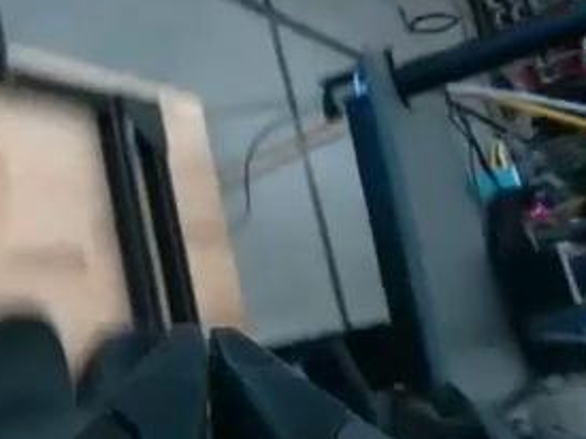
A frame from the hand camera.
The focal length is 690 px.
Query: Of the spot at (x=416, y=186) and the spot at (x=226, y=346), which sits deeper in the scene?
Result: In terms of distance to the camera, between the spot at (x=416, y=186) and the spot at (x=226, y=346) the larger belongs to the spot at (x=416, y=186).
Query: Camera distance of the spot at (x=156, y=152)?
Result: Relative to the camera, the spot at (x=156, y=152) sits at a depth of 69.4 cm.
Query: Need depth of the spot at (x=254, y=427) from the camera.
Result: In camera coordinates, the spot at (x=254, y=427) has a depth of 7.6 cm.
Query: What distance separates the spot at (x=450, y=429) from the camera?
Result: The camera is separated from the spot at (x=450, y=429) by 75.6 cm.
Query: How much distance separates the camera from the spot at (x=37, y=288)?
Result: From where the picture was taken, the spot at (x=37, y=288) is about 53.8 cm away.
